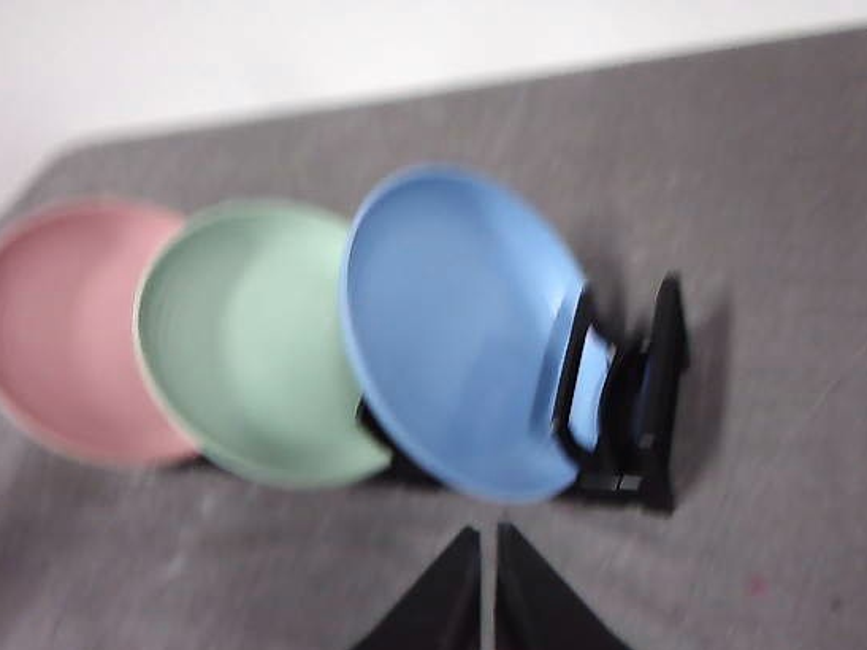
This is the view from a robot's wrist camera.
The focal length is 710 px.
how much further forward from the fingertips to the blue plate located at column 458, row 325
In inches, please. A rough figure will do.
12 inches
